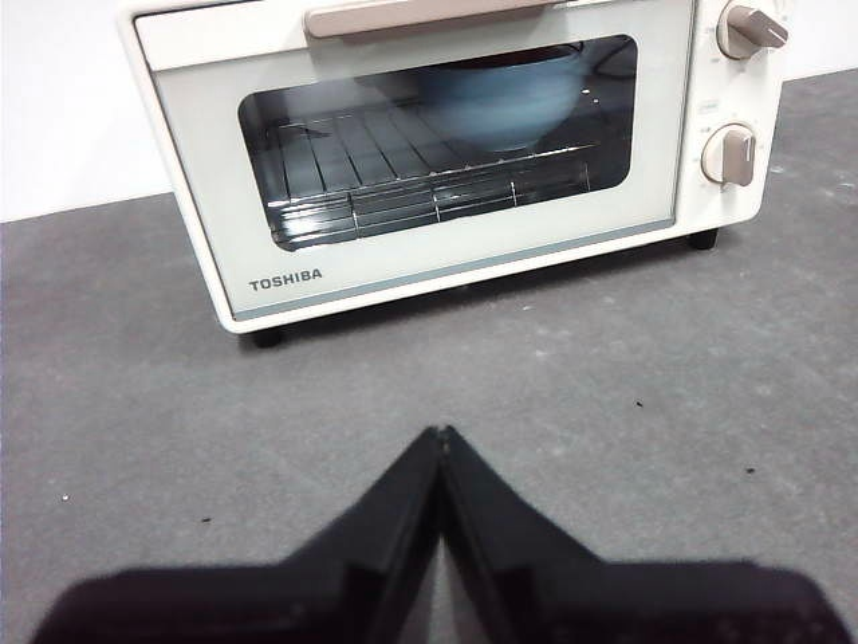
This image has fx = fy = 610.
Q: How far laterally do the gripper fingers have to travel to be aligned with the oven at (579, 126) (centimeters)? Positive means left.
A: -8.2
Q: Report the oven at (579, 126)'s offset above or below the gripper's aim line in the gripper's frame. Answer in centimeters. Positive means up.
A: 5.3
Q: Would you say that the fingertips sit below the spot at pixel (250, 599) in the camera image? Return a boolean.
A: false
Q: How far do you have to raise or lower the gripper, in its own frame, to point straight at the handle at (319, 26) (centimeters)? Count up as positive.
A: 10.1
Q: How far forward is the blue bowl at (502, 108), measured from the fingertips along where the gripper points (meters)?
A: 0.261
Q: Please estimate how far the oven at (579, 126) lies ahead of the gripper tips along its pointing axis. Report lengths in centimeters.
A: 27.5
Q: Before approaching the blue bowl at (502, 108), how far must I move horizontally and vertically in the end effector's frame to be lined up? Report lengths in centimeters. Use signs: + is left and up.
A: [-3.5, 6.4]
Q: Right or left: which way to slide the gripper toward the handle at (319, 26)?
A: left
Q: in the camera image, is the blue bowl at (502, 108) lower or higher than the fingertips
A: higher
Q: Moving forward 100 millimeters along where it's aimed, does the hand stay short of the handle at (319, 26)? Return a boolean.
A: true
